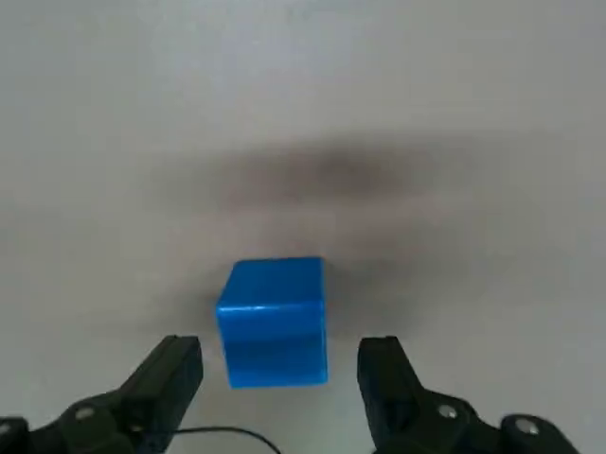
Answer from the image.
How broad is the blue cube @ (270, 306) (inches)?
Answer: roughly 1.9 inches
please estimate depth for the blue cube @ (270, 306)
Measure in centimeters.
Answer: roughly 16.3 centimeters
